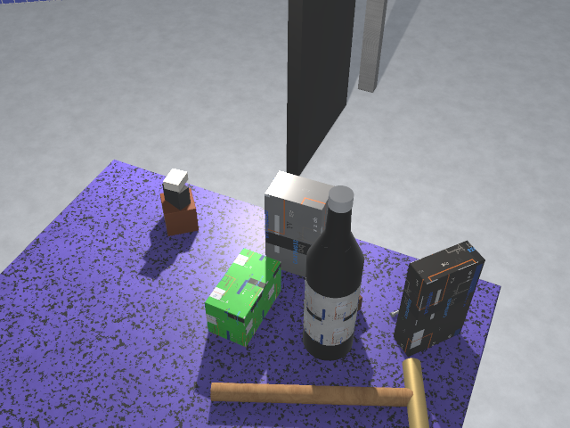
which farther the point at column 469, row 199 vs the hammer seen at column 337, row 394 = point at column 469, row 199
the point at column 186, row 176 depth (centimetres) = 109
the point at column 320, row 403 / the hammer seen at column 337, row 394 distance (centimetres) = 3
